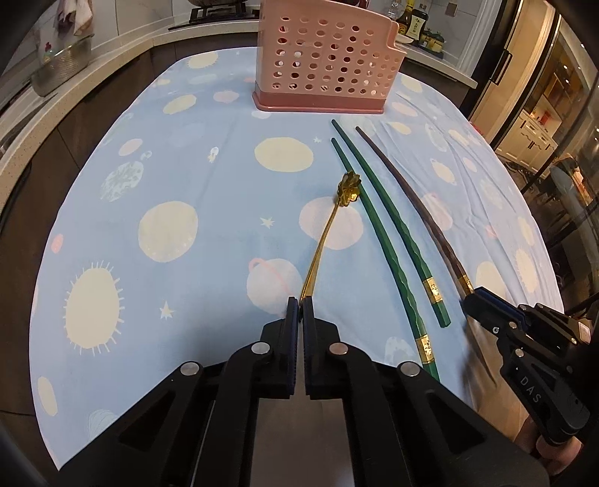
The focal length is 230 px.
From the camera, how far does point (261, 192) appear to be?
17.4 centimetres

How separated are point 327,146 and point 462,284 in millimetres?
181

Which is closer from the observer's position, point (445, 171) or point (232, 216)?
point (232, 216)

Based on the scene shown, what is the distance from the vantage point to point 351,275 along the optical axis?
150mm

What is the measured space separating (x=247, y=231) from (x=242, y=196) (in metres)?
0.032

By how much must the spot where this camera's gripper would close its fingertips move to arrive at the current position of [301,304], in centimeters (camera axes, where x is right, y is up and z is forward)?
(0.1, 0.1, -0.6)

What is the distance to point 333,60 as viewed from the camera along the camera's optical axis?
19.5cm

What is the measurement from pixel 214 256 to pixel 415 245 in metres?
0.149

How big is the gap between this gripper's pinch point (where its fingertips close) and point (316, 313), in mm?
14

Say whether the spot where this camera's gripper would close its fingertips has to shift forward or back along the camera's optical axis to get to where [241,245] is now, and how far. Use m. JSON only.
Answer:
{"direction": "forward", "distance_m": 0.019}

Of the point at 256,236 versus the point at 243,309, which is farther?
the point at 256,236

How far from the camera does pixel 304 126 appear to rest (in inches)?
9.01

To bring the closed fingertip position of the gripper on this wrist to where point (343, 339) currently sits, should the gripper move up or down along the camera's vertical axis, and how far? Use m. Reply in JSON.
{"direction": "down", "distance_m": 0.023}

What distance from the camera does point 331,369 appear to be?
71 mm

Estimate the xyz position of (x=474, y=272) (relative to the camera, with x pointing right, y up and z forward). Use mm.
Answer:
(161, -28, 167)

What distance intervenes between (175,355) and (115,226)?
11.3cm

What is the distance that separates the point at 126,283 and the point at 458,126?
55.6cm

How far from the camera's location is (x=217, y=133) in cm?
20.6

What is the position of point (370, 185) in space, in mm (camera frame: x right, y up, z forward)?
(63, 51, 196)

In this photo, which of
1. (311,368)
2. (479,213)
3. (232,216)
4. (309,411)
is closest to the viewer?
(311,368)

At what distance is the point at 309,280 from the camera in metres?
0.144

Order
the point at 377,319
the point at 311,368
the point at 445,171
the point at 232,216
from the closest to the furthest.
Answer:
1. the point at 311,368
2. the point at 377,319
3. the point at 232,216
4. the point at 445,171

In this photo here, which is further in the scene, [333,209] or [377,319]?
[333,209]

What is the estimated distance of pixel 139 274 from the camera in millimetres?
128

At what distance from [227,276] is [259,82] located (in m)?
0.224

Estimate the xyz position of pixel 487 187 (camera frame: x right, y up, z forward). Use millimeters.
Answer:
(271, 80, 244)

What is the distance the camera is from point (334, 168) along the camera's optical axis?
200 mm
